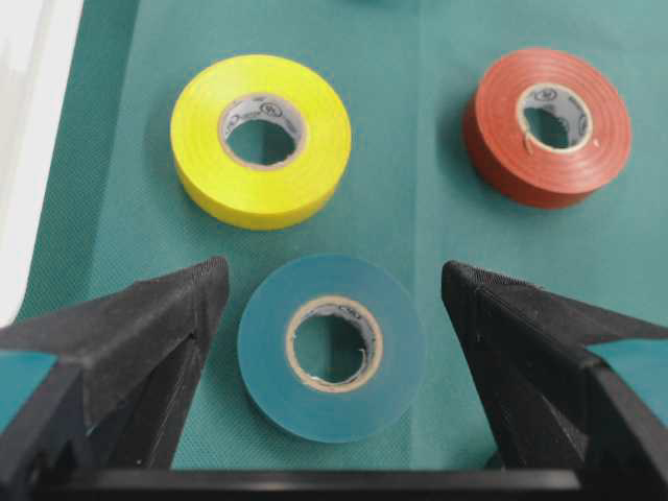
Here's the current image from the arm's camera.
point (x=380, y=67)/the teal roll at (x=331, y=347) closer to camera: The teal roll at (x=331, y=347)
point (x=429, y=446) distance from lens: 25.9 centimeters
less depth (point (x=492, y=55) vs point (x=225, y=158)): Point (x=225, y=158)
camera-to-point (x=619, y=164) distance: 29.4 centimeters
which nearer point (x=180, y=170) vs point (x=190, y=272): Point (x=190, y=272)
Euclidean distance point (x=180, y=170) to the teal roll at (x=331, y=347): 9.3 centimeters
